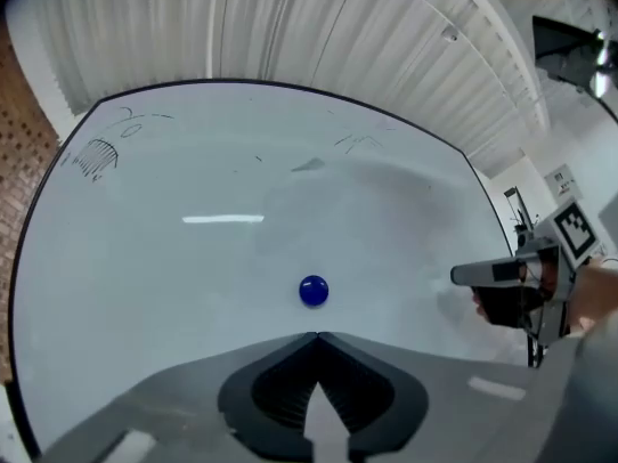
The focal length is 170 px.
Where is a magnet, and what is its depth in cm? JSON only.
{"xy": [314, 290], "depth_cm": 16.0}
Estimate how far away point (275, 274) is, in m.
0.163
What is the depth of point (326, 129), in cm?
26.6
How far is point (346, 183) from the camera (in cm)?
23.1
